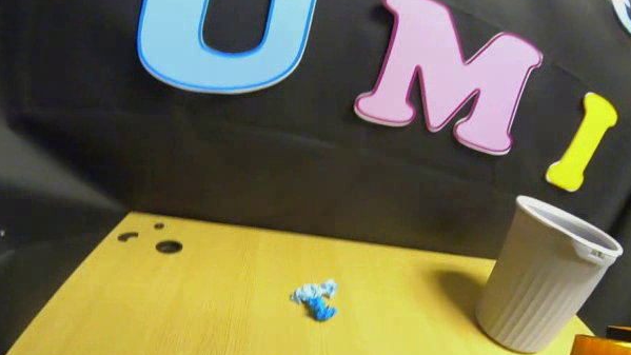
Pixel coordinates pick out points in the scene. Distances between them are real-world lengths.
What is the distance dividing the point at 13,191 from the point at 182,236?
1.310ft

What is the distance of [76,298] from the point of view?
0.376 metres

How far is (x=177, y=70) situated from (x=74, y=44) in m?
0.228

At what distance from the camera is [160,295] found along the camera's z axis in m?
0.443

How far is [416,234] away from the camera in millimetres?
754

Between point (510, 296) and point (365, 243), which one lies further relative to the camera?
point (365, 243)

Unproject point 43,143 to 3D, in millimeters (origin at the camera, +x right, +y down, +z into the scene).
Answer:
(-554, -118, 538)

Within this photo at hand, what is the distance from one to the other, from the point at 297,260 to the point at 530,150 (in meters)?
0.611

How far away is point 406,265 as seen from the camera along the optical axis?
0.723m

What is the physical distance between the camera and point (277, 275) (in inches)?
22.69

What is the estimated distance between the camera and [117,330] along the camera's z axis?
0.343 m

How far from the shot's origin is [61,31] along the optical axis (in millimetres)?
453

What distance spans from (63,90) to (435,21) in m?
0.711

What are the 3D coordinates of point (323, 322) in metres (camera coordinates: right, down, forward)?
(0.016, 0.249, 0.469)

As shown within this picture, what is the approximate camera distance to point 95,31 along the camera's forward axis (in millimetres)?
475

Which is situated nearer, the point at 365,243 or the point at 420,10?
the point at 420,10

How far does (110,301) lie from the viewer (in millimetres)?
394

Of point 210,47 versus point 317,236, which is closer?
point 210,47

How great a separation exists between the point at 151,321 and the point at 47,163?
0.469 m

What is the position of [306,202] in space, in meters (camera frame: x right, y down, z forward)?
(-0.019, 0.059, 0.695)

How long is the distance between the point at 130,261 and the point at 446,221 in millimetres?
681
